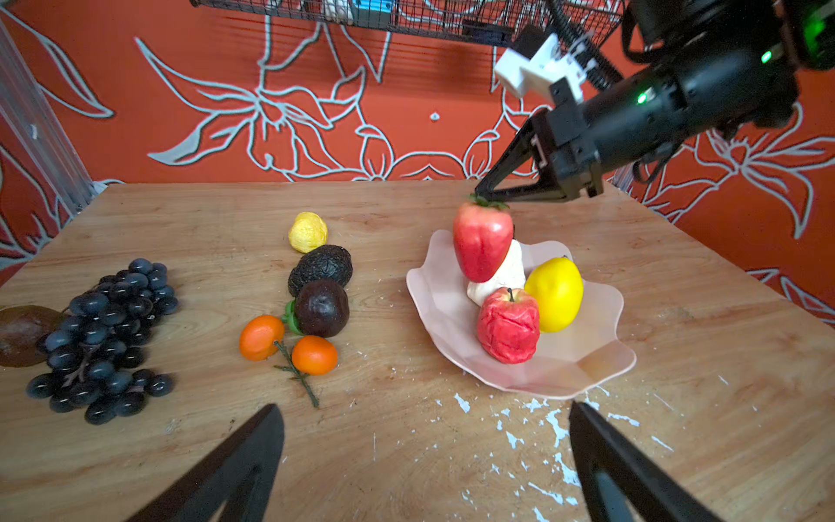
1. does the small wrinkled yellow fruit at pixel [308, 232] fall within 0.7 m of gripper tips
Yes.
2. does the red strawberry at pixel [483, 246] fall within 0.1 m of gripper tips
No.
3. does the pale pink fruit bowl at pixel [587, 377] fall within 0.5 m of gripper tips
Yes.
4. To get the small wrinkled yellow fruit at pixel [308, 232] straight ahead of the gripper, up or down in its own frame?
Down.
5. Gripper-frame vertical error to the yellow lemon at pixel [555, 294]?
Down 0.103 m.
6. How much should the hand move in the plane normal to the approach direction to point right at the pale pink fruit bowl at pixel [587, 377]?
Right 0.160 m / down 0.142 m.
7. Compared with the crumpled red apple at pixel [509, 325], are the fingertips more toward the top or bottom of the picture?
Bottom.
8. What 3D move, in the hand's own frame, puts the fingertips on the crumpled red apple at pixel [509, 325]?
Right 0.090 m / down 0.110 m / forward 0.174 m.
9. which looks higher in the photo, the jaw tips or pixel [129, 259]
Pixel [129, 259].
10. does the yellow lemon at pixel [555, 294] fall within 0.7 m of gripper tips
Yes.
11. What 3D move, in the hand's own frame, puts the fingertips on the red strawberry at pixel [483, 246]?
Right 0.058 m / down 0.032 m / forward 0.186 m.
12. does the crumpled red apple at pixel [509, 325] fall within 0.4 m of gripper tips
Yes.
